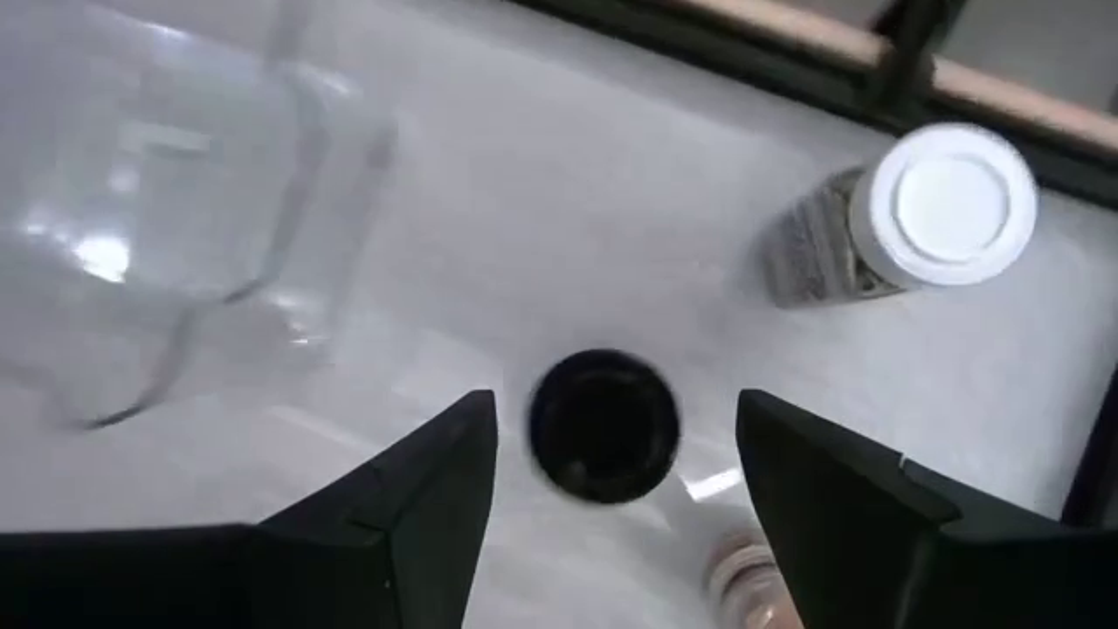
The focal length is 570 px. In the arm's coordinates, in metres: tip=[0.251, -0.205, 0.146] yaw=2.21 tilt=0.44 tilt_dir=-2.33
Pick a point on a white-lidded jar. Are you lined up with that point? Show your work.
White-lidded jar: at (917, 221)
Going straight down, the gripper lands at: (619, 382)
Error right in the picture ≈ 0.081 m
Error up in the picture ≈ 0.048 m
Picture right, in the arm's axes = (cos(yaw), sin(yaw)) = (cos(2.21), sin(2.21)) = (-0.597, 0.803)
Picture up, in the arm's axes = (-sin(yaw), cos(yaw)) = (-0.803, -0.597)
Move = error right · picture right + error up · picture up = 0.081 · (-0.597, 0.803) + 0.048 · (-0.803, -0.597) = (-0.087, 0.036) m
New position = tip + move = (0.251, -0.205) + (-0.087, 0.036) = (0.164, -0.169) m
Distance to move = √((-0.087)² + 0.036²) = 0.094 m
Lined up (within 0.02 m)? 0.094 ≥ 0.02, so no
